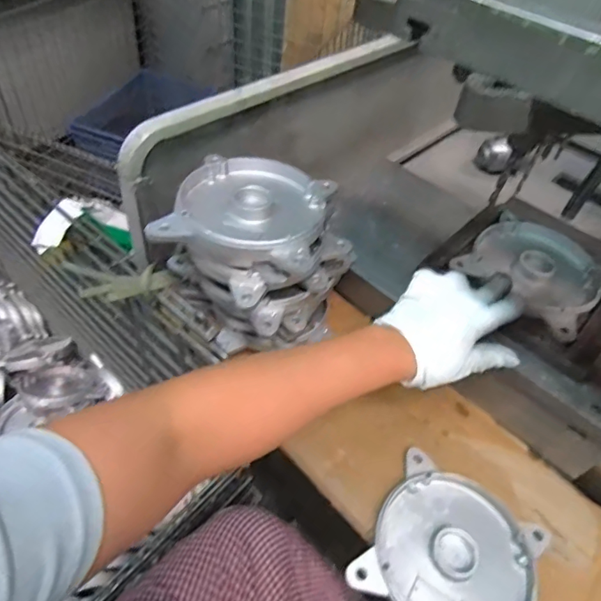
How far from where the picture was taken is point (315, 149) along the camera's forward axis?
2.431ft

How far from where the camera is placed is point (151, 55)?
190.4 centimetres

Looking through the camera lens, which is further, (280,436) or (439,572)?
(439,572)

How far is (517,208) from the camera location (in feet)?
2.254

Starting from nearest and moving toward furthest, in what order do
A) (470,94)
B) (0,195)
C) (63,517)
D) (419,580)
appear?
(63,517) < (470,94) < (419,580) < (0,195)

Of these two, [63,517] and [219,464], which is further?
[219,464]

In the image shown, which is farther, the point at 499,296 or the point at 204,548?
the point at 204,548

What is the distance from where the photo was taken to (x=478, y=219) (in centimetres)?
59.5

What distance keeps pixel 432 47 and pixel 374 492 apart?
0.403 metres

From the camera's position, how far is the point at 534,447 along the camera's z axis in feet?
1.747

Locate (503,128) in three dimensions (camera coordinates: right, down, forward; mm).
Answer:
(134, -114, 304)

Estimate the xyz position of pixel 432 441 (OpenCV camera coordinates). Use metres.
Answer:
(0.143, 0.153, 0.519)

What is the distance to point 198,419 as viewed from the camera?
12.52 inches

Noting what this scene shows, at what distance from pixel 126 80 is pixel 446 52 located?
1.913 meters

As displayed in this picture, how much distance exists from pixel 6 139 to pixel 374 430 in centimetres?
147.4

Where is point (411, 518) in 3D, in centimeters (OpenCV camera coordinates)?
(10.6, 20.7, 45.8)

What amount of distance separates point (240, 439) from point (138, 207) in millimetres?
292

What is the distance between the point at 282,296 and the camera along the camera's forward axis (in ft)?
1.562

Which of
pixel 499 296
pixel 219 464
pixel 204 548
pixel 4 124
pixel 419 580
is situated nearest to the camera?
pixel 219 464

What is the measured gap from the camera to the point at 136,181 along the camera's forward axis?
48.2 cm

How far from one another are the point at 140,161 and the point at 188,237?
0.122 meters

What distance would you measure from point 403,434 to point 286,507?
0.795 metres

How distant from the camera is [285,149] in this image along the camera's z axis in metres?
0.686
